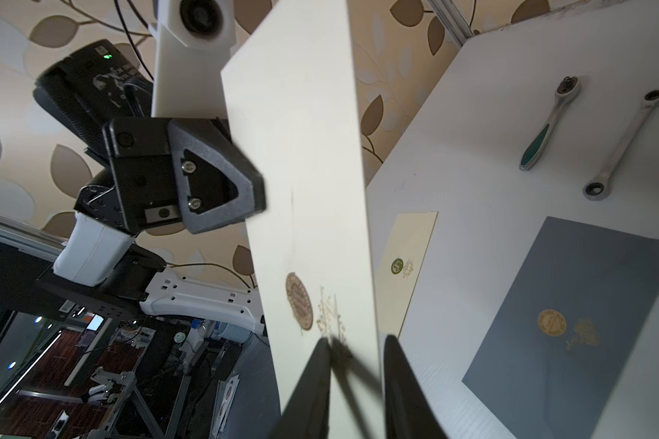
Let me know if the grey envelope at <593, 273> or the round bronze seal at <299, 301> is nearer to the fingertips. round bronze seal
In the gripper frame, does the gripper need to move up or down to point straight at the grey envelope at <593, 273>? down
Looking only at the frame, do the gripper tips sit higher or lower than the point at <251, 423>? higher
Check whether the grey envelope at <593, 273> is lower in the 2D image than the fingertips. no
